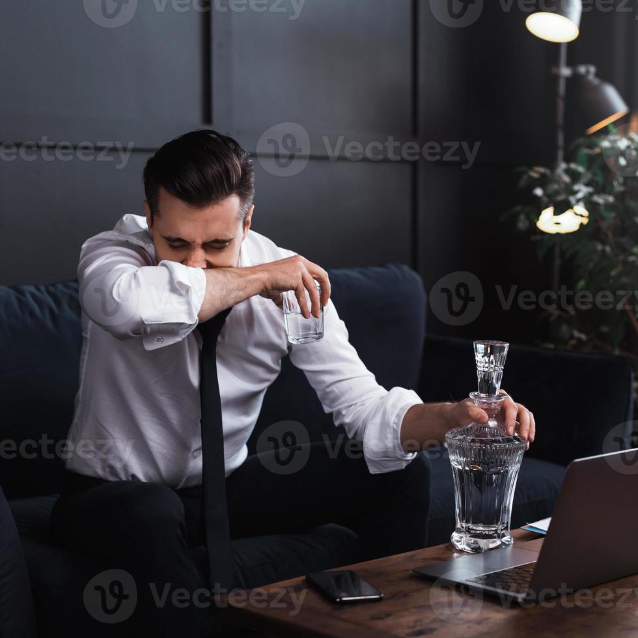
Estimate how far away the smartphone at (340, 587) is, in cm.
123.4
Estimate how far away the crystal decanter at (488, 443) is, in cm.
144.6
